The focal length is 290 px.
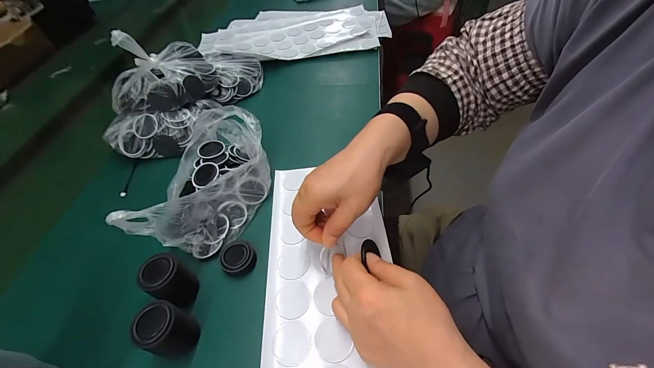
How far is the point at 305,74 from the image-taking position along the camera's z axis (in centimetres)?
58.7

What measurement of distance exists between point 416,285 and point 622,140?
166 mm

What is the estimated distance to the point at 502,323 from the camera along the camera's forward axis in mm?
271

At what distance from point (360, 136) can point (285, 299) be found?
0.191m

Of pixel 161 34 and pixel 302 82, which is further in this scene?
pixel 161 34

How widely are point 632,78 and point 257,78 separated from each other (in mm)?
520

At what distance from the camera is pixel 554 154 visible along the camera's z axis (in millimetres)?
223

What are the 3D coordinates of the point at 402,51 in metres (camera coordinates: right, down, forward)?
(0.357, -0.629, 1.366)

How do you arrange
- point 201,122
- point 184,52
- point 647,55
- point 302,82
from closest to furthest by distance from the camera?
point 647,55
point 201,122
point 184,52
point 302,82

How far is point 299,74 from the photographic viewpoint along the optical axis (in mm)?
587

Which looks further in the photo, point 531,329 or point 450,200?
point 450,200

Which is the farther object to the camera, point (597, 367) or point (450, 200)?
point (450, 200)

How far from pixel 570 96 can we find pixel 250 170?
32.4 centimetres

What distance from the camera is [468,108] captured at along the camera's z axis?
0.324m

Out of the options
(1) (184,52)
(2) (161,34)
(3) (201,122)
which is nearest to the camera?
(3) (201,122)

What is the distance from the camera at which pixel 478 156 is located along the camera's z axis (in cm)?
49.2

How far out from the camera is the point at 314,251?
1.105 feet

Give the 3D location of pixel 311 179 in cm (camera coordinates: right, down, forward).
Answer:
(-1.5, -0.4, 28.3)

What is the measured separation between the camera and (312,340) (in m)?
0.282

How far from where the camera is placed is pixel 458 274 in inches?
14.16

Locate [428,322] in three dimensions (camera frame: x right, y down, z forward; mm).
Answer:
(77, 105, 220)

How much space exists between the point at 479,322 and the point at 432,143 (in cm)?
20.5

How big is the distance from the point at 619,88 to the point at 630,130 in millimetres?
30
